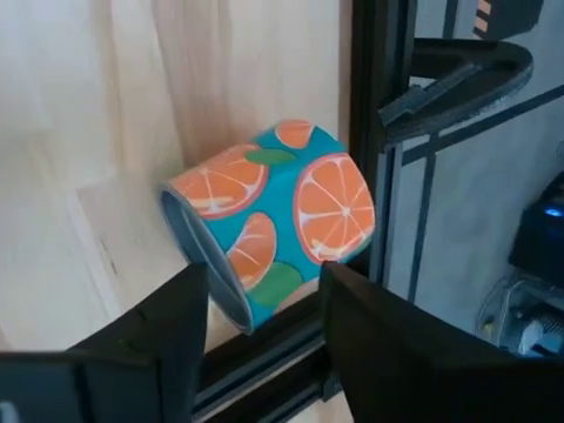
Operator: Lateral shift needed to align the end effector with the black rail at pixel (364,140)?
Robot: right: 0.058 m
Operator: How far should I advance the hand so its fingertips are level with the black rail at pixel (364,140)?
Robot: 0.098 m
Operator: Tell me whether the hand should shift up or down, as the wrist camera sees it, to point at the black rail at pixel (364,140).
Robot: up
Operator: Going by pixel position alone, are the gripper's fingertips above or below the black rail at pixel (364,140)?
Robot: below
